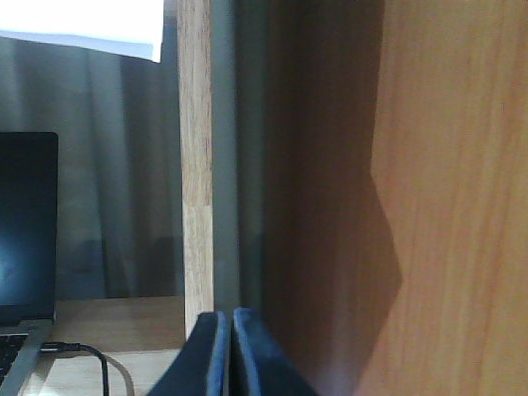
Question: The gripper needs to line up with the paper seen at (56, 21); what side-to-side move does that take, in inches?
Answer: 3 inches left

